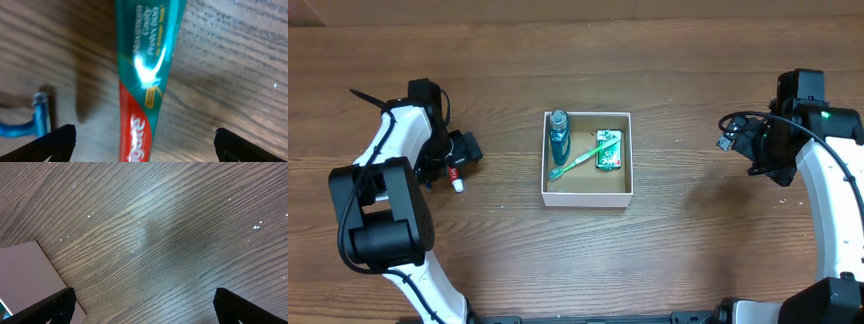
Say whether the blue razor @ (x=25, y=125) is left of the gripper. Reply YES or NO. YES.
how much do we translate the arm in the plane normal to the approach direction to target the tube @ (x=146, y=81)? Right 0.2 centimeters, up 4.1 centimeters.
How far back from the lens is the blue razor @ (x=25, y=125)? 9.1 centimeters.
